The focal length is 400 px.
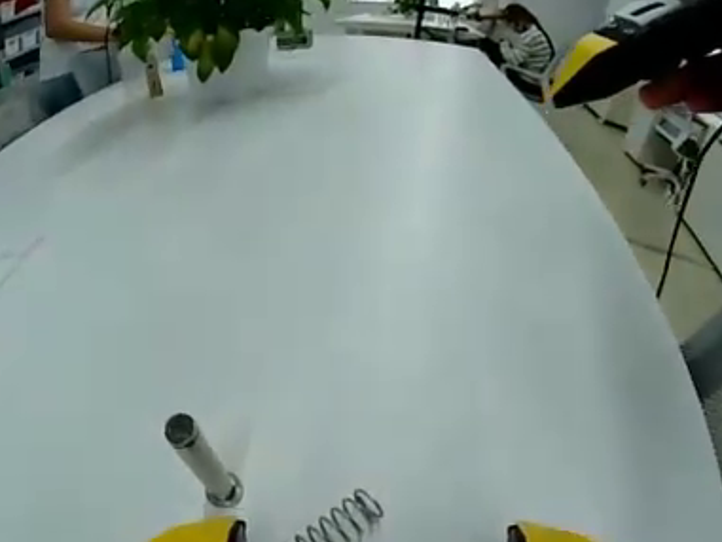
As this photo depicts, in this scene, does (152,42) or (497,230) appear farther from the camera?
(152,42)

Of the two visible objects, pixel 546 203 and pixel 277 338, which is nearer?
pixel 277 338

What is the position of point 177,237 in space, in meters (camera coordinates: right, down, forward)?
(-0.145, -0.031, 0.295)

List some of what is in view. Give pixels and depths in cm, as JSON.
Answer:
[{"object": "pin", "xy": [199, 461], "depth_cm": 11.9}, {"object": "spring", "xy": [323, 539], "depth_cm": 13.2}]

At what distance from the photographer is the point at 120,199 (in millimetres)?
356

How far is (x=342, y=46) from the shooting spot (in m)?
1.201

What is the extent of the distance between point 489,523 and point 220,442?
0.127 m

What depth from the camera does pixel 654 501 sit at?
5.33 inches

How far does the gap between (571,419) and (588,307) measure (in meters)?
0.099

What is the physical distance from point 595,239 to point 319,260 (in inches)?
9.55

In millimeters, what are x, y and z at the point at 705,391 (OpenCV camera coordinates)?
(251, 74, 201)

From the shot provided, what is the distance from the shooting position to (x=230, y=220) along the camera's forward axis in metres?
0.313

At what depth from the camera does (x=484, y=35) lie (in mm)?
2652

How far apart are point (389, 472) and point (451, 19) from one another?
11.111 feet

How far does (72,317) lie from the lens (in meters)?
0.228

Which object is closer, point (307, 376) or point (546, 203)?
point (307, 376)

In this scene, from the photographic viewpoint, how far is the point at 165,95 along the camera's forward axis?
0.725 meters

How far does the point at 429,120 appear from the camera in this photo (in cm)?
53.2
